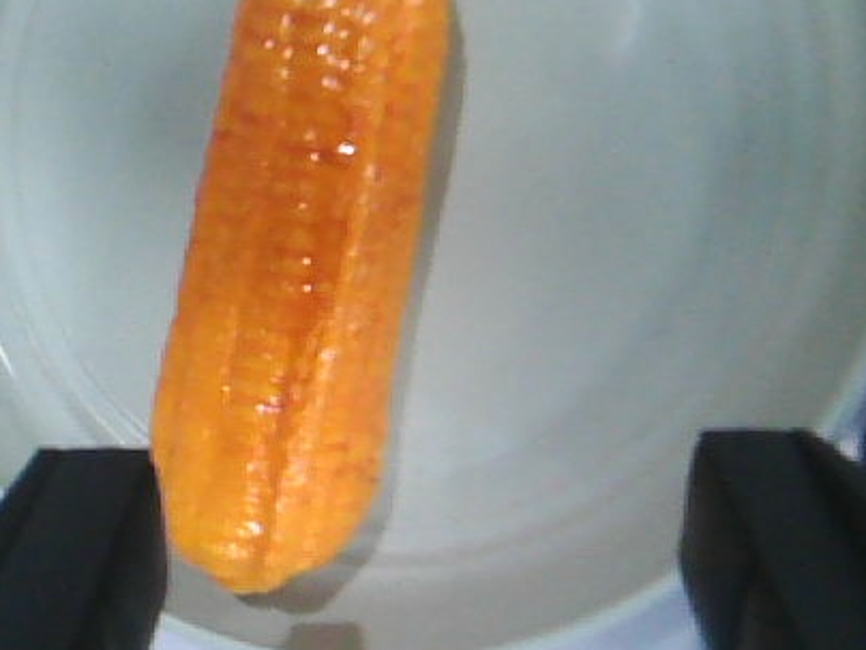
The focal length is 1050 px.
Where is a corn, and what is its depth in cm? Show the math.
Location: (279, 363)
Edge pixels: (199, 191), (419, 226)
Span in the image = √((419 - 199)² + (226 - 191)²) = 223 px
Actual span ≈ 3.9 cm
Depth = focal length × actual span / span in the image = 1050 × 3.9 / 223 = 18.4 cm
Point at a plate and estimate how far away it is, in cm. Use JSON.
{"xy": [689, 146], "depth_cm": 19.8}
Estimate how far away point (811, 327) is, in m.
0.181
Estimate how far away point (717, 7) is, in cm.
19.4
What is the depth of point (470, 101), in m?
0.207
